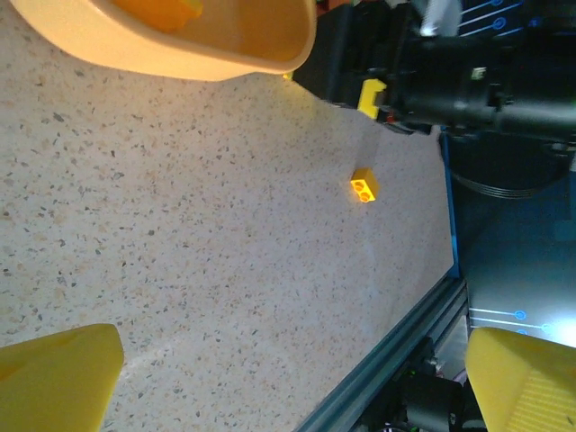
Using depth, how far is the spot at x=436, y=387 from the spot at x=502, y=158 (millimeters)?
406
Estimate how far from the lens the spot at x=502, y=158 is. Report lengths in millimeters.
597
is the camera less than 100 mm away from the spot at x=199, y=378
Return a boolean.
false
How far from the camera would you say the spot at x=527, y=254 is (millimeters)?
601
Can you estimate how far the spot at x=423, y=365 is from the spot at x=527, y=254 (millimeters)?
294
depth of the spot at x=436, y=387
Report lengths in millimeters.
403
